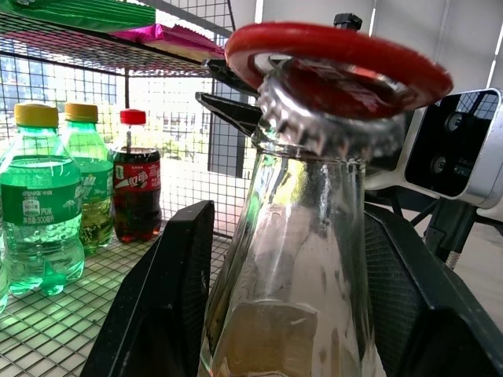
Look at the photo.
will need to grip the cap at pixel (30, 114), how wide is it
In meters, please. 0.018
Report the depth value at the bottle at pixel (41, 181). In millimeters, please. 239
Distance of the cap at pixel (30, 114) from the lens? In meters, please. 0.237
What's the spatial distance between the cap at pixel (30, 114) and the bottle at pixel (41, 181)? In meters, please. 0.052
